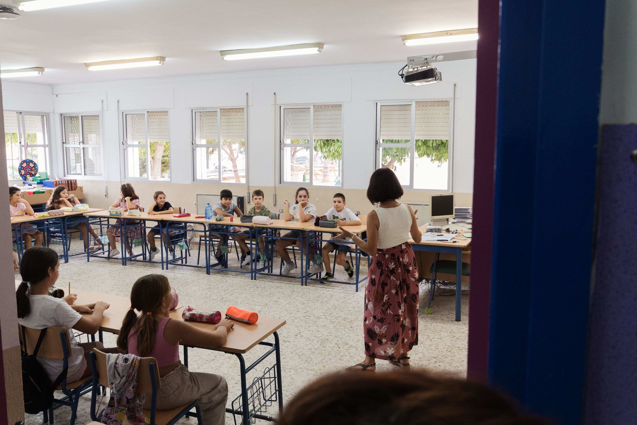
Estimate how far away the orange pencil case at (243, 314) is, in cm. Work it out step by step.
Edge pixels: (226, 310), (257, 319)
Real span ≈ 20.9 cm
Span in the image = sqrt((257 - 226)^2 + (319 - 310)^2) = 32 px
Focal length ≈ 470 px
Distance = focal length * real span / span in the image = 470 * 20.9 / 32 = 307.0 cm
